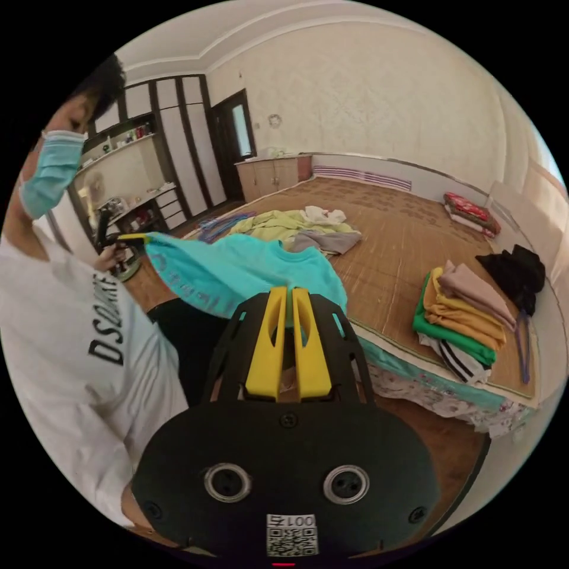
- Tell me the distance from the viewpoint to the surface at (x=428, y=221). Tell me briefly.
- It's roughly 3.4 ft from the lens.
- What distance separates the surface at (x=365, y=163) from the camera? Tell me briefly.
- Around 5.7 ft.
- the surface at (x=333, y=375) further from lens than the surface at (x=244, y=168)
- No
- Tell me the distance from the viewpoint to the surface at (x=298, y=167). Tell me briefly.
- Approximately 6.5 ft.
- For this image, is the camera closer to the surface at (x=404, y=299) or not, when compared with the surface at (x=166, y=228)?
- Yes
